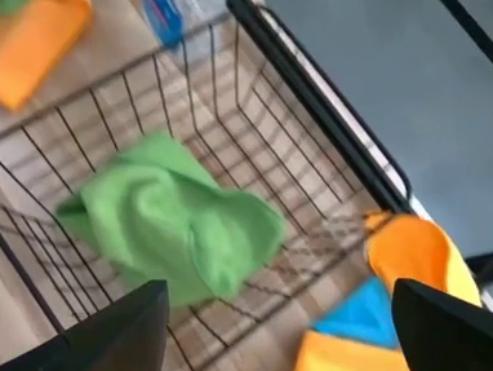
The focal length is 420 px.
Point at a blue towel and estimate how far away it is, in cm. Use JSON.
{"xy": [358, 321], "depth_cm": 41.1}
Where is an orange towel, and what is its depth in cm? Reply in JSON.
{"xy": [1, 49], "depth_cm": 42.9}
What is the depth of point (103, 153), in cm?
43.5
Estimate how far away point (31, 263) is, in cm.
39.9
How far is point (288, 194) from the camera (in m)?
0.456
